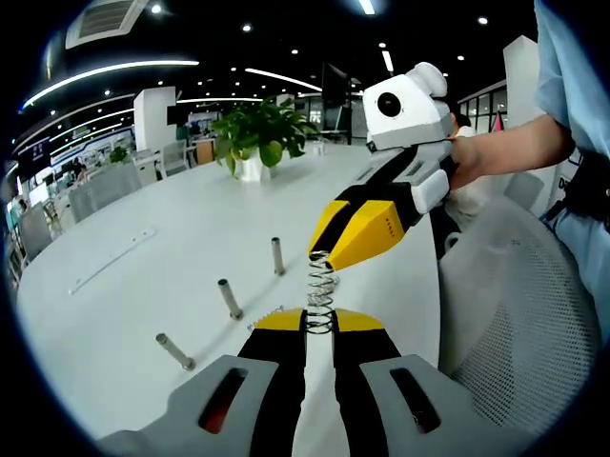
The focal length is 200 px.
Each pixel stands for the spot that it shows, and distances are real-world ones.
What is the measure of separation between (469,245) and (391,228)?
0.758 feet

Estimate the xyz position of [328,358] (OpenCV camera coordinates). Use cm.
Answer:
(1.5, 13.5, 16.7)

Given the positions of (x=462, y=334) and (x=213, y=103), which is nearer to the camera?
(x=462, y=334)

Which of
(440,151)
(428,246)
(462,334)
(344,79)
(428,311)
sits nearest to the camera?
(440,151)

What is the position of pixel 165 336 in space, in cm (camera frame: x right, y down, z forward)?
(-12.7, 9.8, 11.8)

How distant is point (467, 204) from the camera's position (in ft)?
2.31

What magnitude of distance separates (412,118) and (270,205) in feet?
1.38

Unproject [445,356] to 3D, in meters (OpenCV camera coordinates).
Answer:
(0.161, 0.162, 0.164)

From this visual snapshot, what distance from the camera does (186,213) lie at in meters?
0.47

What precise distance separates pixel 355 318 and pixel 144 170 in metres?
3.25

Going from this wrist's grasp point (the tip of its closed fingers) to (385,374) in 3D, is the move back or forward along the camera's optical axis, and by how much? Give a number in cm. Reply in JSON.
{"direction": "back", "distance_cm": 6.9}

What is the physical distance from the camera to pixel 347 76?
1.76 meters

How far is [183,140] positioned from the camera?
2.62 meters

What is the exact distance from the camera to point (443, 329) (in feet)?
0.65

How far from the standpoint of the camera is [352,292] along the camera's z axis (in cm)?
24.8

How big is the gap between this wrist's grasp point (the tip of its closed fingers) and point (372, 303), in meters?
0.14

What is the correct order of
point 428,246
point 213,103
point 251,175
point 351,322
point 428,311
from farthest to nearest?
1. point 213,103
2. point 251,175
3. point 428,246
4. point 428,311
5. point 351,322

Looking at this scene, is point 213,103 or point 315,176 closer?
point 315,176

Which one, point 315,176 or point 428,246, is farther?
point 315,176

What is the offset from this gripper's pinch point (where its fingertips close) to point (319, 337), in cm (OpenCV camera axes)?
(0.4, 6.4, 7.4)

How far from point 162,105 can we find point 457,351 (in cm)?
610.0

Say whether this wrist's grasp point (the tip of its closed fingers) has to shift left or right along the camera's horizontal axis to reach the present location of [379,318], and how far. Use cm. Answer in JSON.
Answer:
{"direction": "right", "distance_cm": 7.5}

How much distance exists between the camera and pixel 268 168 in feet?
2.26

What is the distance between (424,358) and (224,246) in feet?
1.15

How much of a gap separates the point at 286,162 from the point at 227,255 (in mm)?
773

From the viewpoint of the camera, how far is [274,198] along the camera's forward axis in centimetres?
54.0

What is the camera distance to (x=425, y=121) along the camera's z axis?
12.2 cm
